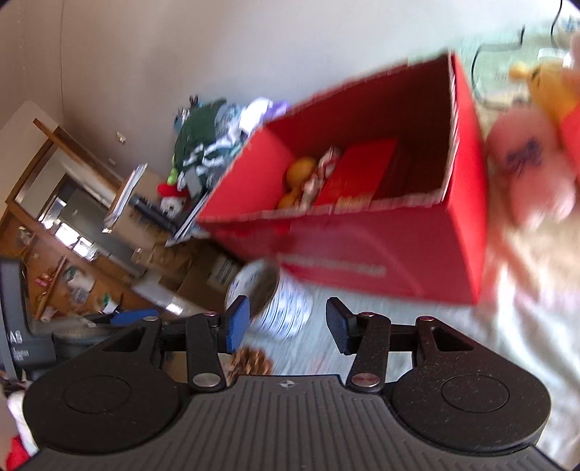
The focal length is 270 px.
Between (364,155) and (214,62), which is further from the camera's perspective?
(214,62)

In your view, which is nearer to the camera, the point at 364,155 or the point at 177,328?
the point at 177,328

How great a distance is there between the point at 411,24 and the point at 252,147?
499 millimetres

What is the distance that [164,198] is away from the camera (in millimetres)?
1039

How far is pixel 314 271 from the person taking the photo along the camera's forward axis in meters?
0.272

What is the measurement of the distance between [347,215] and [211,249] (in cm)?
135.0

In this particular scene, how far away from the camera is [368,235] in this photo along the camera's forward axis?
0.165 metres

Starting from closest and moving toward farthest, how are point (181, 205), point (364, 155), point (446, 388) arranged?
point (446, 388) < point (364, 155) < point (181, 205)

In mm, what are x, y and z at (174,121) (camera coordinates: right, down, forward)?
(-528, -526, 1092)

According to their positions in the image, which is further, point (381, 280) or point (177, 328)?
point (381, 280)

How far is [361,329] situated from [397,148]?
0.852ft

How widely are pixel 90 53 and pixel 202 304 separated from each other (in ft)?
4.835

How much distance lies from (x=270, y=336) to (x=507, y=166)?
0.299 metres

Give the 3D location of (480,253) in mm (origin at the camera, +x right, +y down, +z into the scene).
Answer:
(153, 14, 175)

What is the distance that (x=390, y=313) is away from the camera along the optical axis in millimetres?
228

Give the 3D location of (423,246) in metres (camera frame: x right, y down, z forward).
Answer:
(0.080, 0.007, 0.147)

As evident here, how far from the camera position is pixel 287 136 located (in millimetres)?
394

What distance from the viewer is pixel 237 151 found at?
30.62 inches

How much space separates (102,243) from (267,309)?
3.302m

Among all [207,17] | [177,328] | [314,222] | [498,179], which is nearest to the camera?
[177,328]

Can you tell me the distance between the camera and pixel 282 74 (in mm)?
723

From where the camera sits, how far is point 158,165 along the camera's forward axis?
5.165ft

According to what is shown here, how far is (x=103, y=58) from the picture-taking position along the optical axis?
840 mm
